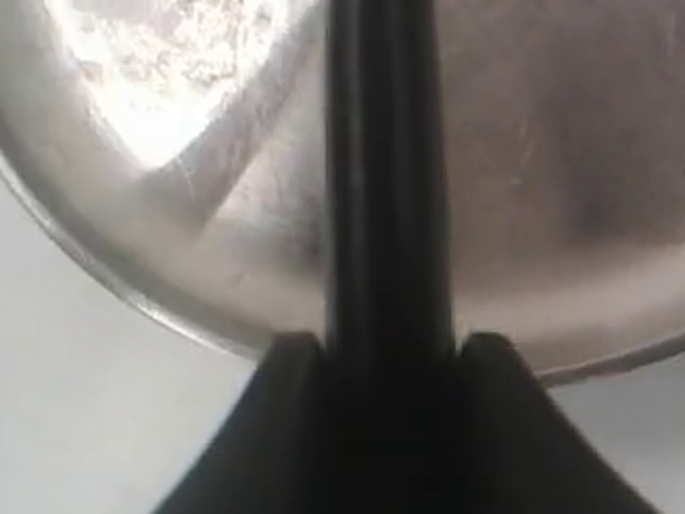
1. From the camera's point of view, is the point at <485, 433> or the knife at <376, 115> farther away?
The knife at <376, 115>
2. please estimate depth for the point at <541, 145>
21.2 centimetres
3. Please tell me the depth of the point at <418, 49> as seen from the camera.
12.3 centimetres
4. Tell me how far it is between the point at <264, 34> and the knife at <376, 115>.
11.7 centimetres
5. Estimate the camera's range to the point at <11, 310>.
25.5 centimetres
